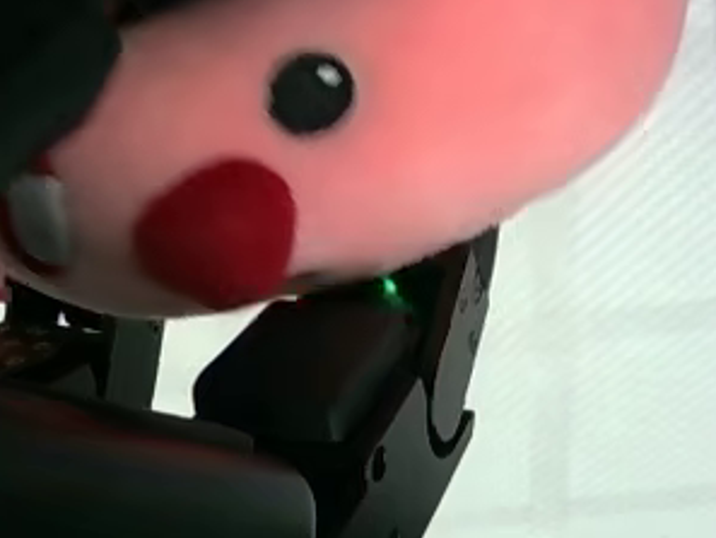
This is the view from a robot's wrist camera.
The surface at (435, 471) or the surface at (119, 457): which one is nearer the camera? The surface at (119, 457)
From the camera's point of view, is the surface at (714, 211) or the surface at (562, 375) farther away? The surface at (562, 375)
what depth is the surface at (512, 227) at About 25 cm
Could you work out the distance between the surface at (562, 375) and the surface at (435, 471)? About 17 cm
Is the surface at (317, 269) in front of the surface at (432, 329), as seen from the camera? Yep
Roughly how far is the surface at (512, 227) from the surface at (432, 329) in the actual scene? About 13 cm
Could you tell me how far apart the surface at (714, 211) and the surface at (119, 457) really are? About 21 cm
